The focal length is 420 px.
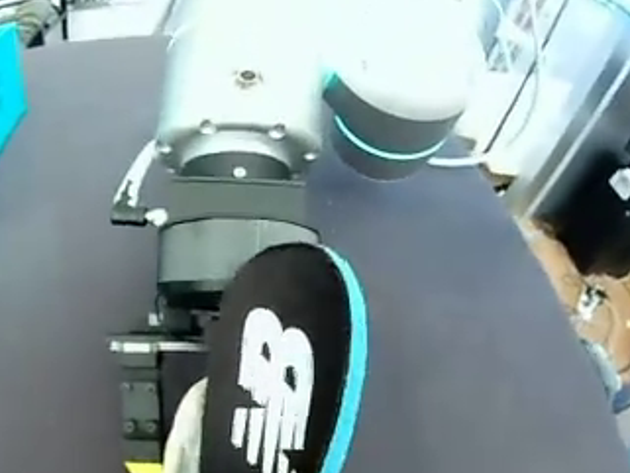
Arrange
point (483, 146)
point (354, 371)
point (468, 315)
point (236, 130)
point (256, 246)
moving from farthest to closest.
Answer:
1. point (483, 146)
2. point (468, 315)
3. point (236, 130)
4. point (256, 246)
5. point (354, 371)

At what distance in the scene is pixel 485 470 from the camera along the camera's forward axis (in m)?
0.26

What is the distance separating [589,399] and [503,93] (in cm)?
180.0

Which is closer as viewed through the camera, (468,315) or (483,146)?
(468,315)

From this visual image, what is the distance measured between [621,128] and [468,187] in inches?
58.31

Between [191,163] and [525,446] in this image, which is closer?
[191,163]

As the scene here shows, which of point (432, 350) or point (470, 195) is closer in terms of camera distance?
point (432, 350)

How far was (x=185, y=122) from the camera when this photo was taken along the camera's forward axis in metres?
0.20

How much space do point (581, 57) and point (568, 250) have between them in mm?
995

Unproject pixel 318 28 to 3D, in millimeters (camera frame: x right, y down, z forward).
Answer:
(3, -130, 235)

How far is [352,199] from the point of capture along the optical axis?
0.45 meters

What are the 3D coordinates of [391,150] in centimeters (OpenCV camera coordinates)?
(5.7, -6.7, 31.0)

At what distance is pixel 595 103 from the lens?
4.486 feet

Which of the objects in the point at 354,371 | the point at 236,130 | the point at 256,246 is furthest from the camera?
the point at 236,130

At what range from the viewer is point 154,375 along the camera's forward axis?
19.6 cm

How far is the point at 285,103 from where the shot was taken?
20.8 centimetres

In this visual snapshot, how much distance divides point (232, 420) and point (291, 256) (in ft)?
0.19

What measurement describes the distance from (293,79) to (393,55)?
0.247 feet

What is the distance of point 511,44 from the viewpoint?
7.398 ft

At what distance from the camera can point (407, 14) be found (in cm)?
24.7

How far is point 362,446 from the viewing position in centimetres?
25.5

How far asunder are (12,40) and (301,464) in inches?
23.04

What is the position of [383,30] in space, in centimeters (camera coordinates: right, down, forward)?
(4.4, -13.8, 24.7)
